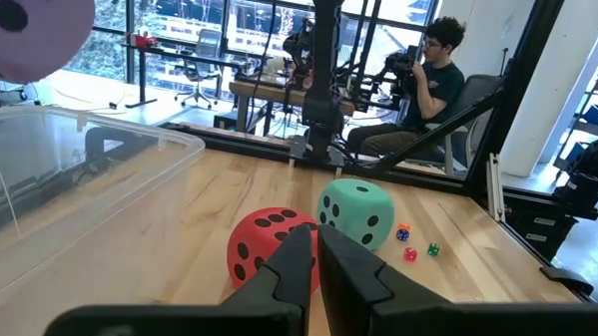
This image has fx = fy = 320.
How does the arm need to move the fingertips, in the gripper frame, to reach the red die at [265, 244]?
31 mm left, 99 mm down and 163 mm forward to get there.
